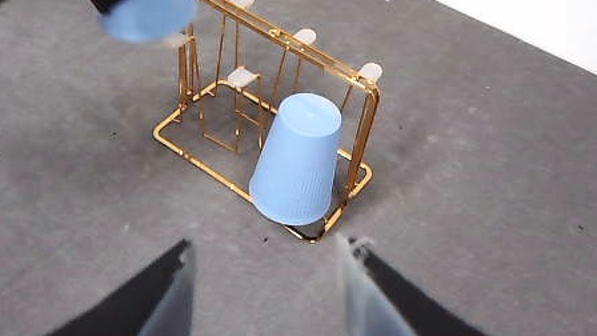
### For the blue cup at x=296, y=167, is its width over 40 mm?
Yes

### How far away from the viewer does the blue cup at x=296, y=167 sit, in millimetres?
522

### Length of the blue cup at x=296, y=167, in millimetres?
121

